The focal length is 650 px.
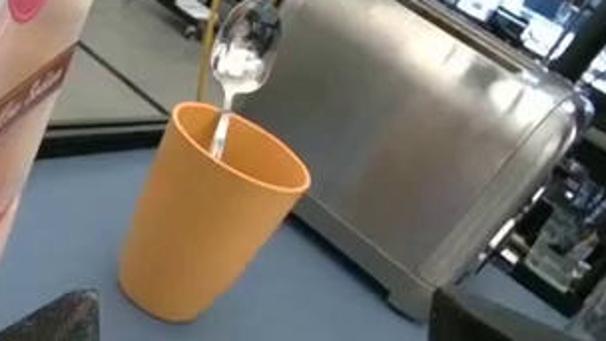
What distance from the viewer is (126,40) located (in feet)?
12.115

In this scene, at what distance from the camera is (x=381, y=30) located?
513mm

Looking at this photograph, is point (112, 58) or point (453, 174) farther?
point (112, 58)

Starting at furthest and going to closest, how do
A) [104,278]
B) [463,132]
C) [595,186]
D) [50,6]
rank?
[595,186] > [463,132] > [104,278] > [50,6]

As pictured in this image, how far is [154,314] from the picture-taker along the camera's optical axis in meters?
0.349

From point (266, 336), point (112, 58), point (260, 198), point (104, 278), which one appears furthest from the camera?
point (112, 58)

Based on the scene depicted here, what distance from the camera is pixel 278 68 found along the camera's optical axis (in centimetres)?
54.0

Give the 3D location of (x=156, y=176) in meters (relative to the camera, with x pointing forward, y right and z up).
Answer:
(0.329, -0.076, -0.003)

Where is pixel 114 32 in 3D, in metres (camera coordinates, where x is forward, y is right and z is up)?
(3.715, -1.107, 0.806)

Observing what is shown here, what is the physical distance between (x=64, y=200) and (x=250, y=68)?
148 mm

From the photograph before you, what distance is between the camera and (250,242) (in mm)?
338

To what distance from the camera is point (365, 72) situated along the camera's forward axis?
51.3 cm

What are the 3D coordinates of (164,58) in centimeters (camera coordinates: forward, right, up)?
(374.4, -81.6, 65.0)

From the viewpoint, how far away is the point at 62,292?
0.324m

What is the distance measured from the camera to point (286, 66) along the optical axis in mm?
537

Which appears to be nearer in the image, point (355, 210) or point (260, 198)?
point (260, 198)

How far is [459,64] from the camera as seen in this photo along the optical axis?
500 millimetres

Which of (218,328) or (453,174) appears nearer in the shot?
(218,328)

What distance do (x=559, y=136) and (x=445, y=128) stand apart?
2.98 inches

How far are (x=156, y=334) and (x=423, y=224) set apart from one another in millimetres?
241

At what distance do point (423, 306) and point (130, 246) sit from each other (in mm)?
253

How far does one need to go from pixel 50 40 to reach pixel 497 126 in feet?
1.193

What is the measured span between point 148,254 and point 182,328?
5.0 centimetres
